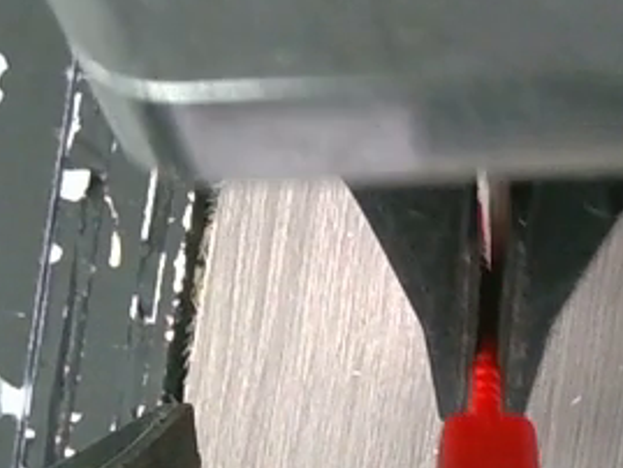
> Tell me the distance from the viewpoint to the spot at (332, 293). Report lengths in mm. Roughly is fine.
Approximately 370mm
> please estimate depth for the spot at (31, 253)
Report lengths in mm. Roughly is fine.
Approximately 404mm
> Between the spot at (31, 253) and the spot at (413, 323), how far is it? Report lengths in mm. Roughly is fine.
Approximately 166mm
> Is the spot at (318, 369) farther from the camera than the spot at (397, 151)? (Y/N)
Y
> How far would I have to move to get from the spot at (332, 293) to the spot at (341, 244) in a straight line? Report lengths in mm. Roughly is fine.
Approximately 20mm
> How far is the spot at (341, 244) from me, looking through this camera? Report lengths in mm. Roughly is fine.
Approximately 371mm
> What distance separates the spot at (318, 369) from the spot at (28, 119)? Report lengths in mm. Roughly is fine.
Approximately 164mm
> Give me the range from the camera to the spot at (28, 119). Report lengths in mm. Roughly is fine.
Approximately 410mm
